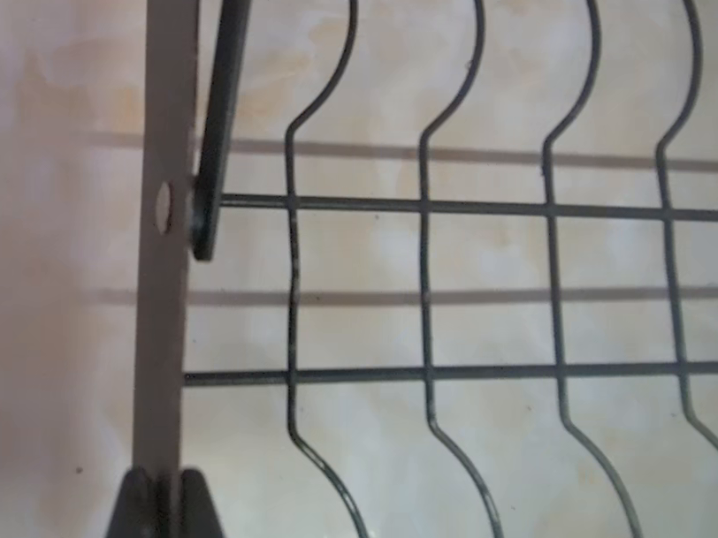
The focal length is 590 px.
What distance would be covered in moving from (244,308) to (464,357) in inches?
2.54

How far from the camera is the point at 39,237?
133mm

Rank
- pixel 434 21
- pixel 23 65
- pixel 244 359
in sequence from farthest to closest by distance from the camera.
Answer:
pixel 434 21, pixel 244 359, pixel 23 65

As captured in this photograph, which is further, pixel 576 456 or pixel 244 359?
pixel 576 456

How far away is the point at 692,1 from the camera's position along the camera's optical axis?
0.229 meters

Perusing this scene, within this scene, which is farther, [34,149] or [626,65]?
[626,65]

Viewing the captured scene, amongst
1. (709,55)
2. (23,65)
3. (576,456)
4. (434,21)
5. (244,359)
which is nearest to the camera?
(23,65)

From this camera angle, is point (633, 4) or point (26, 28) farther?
point (633, 4)

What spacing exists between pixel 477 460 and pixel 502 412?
0.014m

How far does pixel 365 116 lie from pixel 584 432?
4.09 inches

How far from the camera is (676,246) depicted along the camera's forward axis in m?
0.222

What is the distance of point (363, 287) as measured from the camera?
0.571 feet

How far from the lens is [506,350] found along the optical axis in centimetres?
19.4

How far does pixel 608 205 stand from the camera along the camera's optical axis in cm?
21.1

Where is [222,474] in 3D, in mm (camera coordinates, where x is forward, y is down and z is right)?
(156, 48, -35)

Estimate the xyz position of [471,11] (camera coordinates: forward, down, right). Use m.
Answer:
(0.190, -0.073, 0.032)

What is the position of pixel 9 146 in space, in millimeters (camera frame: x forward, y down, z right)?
(129, -27, -86)

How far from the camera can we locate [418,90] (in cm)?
18.1

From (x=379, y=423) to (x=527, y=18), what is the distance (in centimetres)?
12.1

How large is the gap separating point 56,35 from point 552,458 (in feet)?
0.574

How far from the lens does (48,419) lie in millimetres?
135

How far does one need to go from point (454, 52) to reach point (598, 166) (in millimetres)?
55

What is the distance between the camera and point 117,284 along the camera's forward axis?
142 millimetres
